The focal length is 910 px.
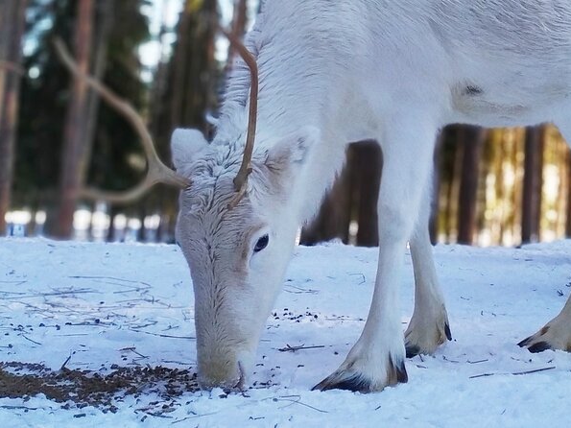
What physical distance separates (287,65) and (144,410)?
208 cm

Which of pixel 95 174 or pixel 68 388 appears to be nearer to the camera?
pixel 68 388

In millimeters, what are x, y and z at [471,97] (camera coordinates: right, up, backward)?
(1130, 708, -5528)

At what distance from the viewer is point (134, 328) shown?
6.06m

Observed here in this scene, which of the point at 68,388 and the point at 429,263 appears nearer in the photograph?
the point at 68,388

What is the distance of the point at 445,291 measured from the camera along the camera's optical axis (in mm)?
7386

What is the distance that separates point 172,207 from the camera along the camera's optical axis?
100.0 feet

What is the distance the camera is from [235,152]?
4618mm

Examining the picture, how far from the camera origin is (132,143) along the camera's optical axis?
2735cm

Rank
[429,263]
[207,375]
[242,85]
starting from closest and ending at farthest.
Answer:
[207,375] < [242,85] < [429,263]

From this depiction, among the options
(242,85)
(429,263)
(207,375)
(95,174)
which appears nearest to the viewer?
(207,375)

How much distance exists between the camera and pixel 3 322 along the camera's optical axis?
19.8 ft

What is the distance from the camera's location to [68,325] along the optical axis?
6.04 meters

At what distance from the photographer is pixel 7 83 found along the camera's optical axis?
16914 mm

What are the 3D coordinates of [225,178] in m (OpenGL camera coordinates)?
(-0.30, 0.17, -4.47)

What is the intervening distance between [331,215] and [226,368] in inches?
552

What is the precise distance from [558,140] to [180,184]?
32.7 meters

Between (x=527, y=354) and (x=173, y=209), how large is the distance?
2562 cm

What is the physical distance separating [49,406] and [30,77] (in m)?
23.7

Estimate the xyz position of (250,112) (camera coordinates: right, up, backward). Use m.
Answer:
(-0.17, 0.49, -4.35)

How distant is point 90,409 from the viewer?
422cm

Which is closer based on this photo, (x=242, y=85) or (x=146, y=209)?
(x=242, y=85)

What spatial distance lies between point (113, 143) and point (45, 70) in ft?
9.61
